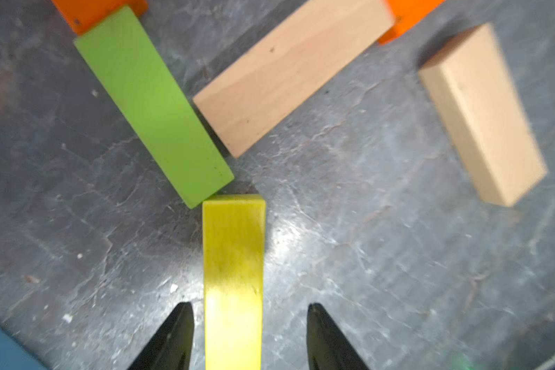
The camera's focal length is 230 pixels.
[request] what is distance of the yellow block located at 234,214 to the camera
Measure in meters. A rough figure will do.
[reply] 0.11 m
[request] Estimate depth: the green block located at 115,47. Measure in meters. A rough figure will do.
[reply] 0.09 m
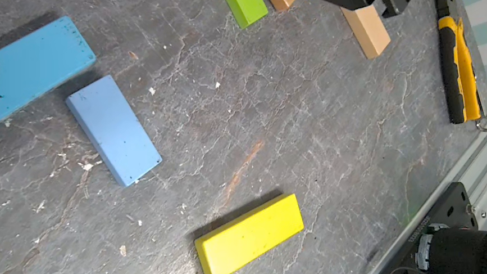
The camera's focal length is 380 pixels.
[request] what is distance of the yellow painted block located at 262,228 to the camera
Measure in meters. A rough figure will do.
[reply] 0.28 m
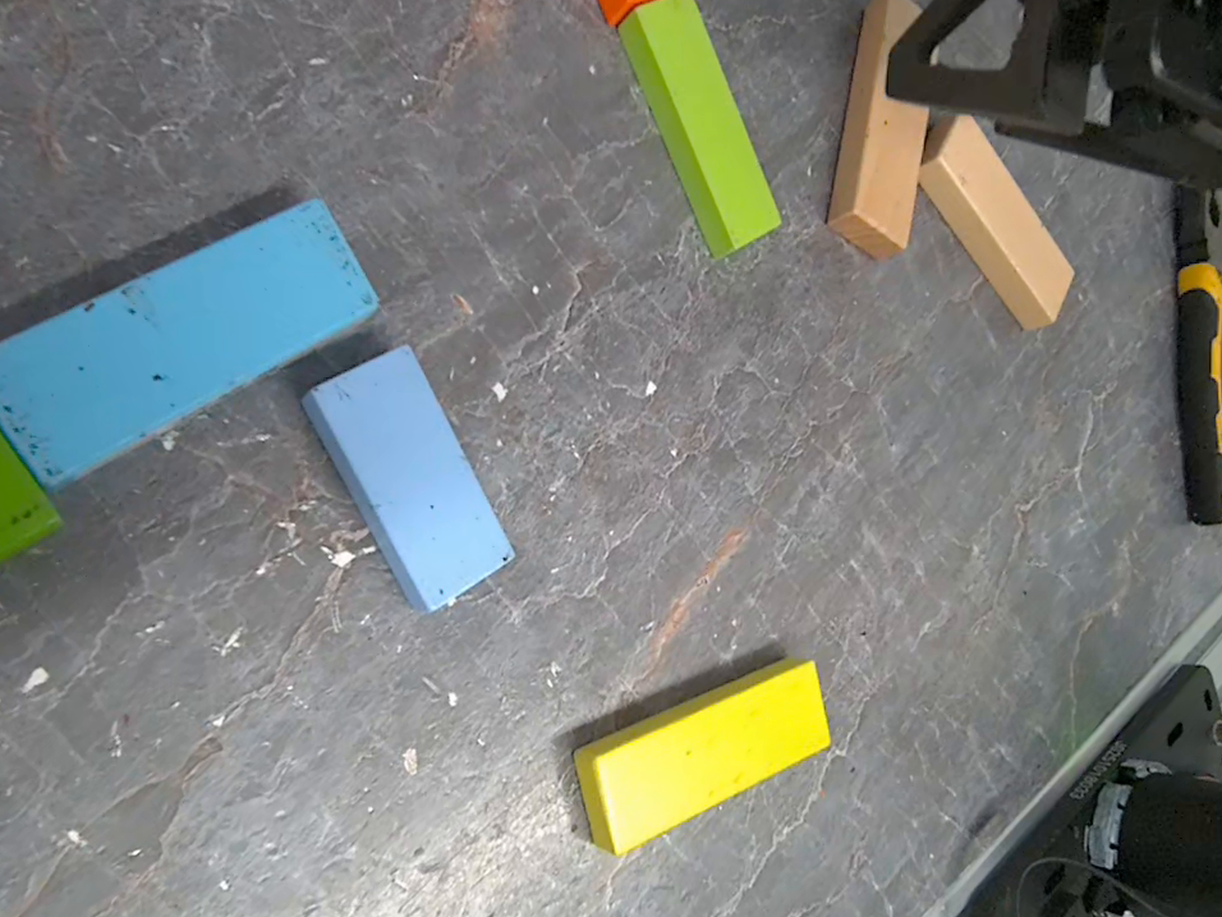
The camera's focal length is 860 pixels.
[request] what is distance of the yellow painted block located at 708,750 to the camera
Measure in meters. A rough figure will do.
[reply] 0.26 m
